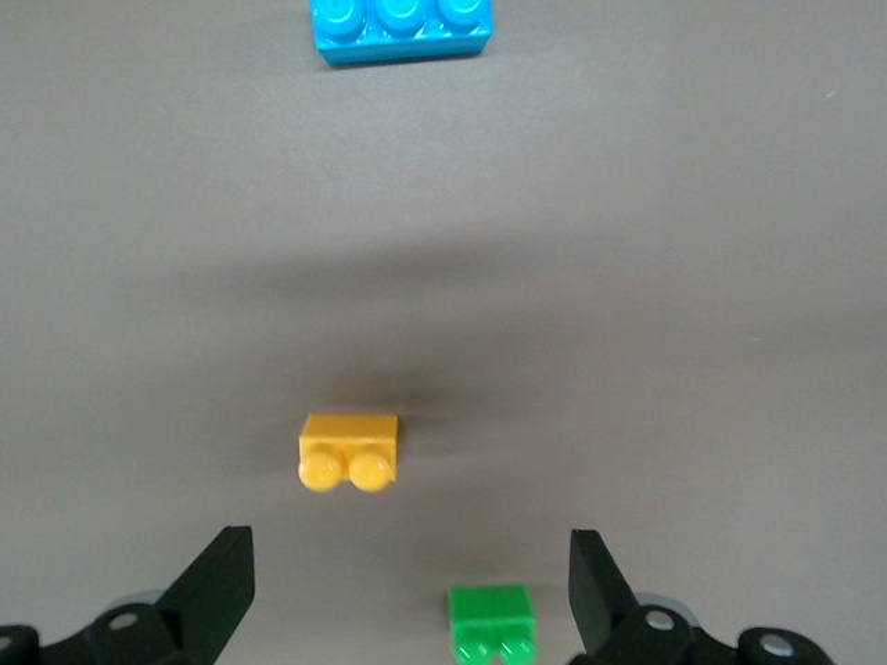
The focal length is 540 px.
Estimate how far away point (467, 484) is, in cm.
40.5
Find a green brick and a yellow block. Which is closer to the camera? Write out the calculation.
Green brick: pixel (488, 624), depth ≈ 40.2 cm
Yellow block: pixel (348, 452), depth ≈ 35.1 cm
Depths: 35.1 < 40.2
Closer: yellow block
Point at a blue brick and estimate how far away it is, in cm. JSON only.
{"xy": [399, 28], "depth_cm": 27.4}
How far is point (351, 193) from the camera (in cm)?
33.7
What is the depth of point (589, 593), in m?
0.128
